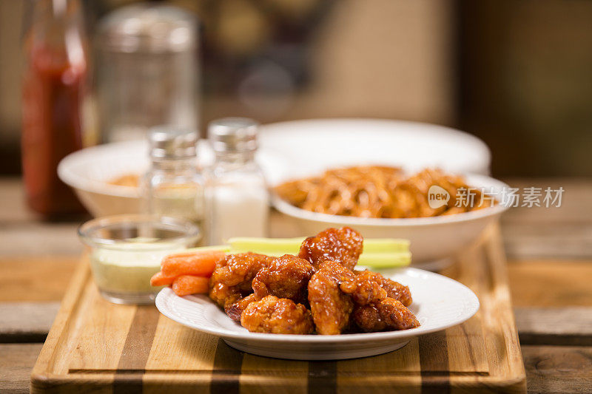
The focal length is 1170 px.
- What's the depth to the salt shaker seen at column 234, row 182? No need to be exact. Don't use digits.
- eighty-three centimetres
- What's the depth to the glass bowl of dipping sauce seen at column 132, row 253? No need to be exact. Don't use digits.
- seventy-five centimetres
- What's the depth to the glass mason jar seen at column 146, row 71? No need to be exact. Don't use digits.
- one hundred ten centimetres
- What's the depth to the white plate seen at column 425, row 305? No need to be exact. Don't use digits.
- seventy centimetres
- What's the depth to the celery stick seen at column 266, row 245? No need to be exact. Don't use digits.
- seventy-three centimetres
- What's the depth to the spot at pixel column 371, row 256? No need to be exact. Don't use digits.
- seventy-four centimetres
